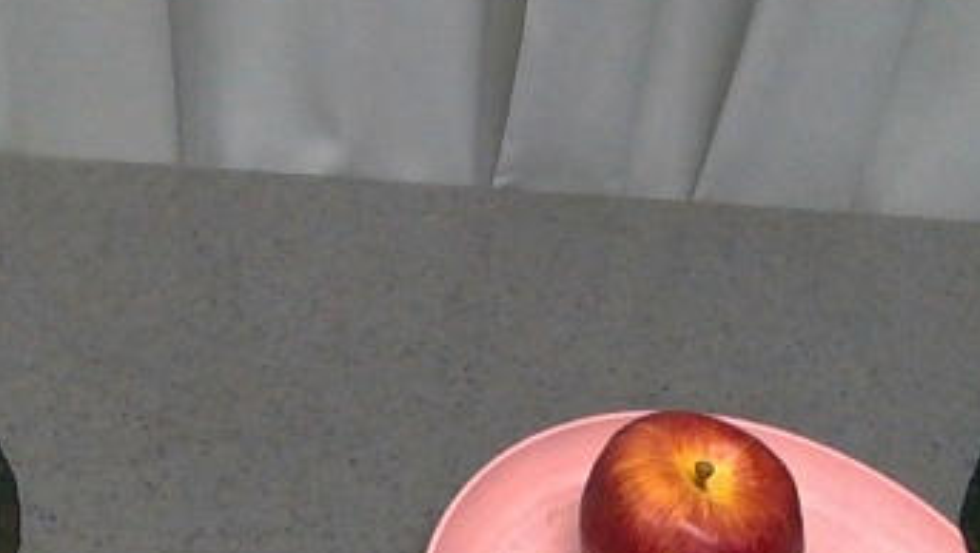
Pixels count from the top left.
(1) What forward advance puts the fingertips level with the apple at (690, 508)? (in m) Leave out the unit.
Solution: 0.214
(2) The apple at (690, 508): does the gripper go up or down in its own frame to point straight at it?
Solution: down
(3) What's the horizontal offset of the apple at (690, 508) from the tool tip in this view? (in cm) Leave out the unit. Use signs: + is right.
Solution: +9.7
